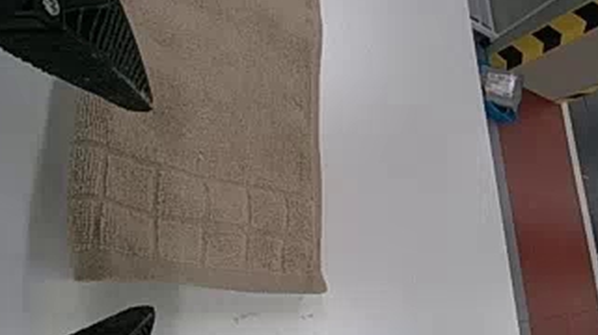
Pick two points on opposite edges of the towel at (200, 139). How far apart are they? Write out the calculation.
Physical size ≈ 16.9 cm
Endpoints: (75, 139), (317, 139)
Size in the image = 317 - 75 = 242 px
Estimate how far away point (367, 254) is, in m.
0.334
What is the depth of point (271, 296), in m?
0.276
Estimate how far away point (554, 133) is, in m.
2.592
